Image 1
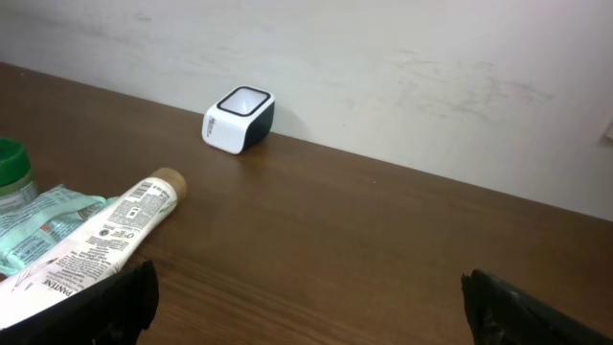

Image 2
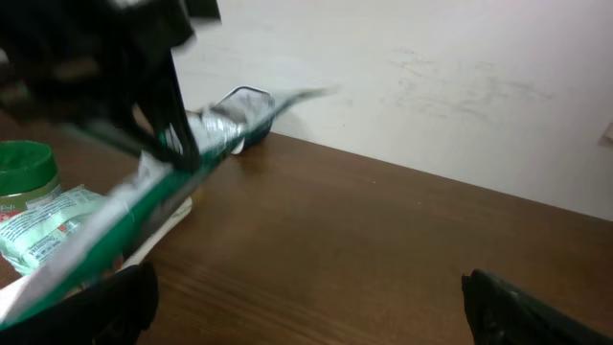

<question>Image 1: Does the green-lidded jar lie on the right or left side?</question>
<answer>left</answer>
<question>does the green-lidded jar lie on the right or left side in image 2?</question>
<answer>left</answer>
